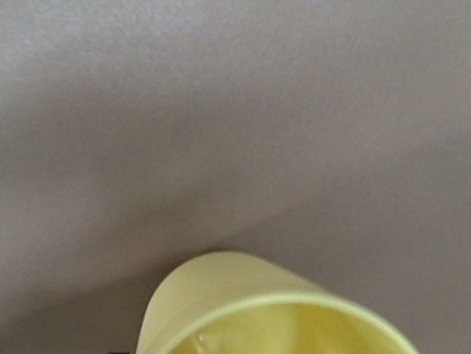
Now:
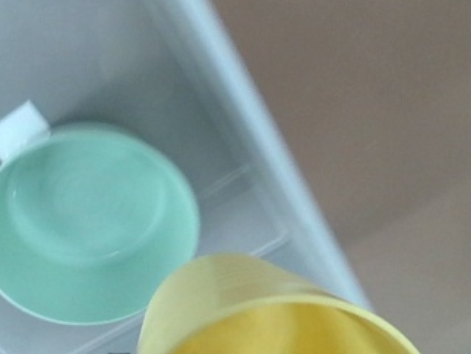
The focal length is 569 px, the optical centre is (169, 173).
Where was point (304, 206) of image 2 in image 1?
out of view
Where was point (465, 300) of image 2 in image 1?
out of view
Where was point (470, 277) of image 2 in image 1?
out of view
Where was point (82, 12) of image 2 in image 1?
out of view
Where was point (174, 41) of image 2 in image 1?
out of view
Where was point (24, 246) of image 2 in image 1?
out of view
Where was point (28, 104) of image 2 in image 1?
out of view
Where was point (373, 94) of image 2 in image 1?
out of view
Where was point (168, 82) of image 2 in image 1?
out of view
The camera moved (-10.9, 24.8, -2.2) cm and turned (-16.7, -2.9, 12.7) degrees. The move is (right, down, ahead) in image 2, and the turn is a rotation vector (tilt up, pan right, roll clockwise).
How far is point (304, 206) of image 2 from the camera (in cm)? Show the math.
In image 1: out of view, so can't triangulate
Estimated depth ≈ 36.9 cm
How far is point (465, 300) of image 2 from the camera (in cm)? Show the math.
In image 1: out of view, so can't triangulate
Estimated depth ≈ 43.4 cm
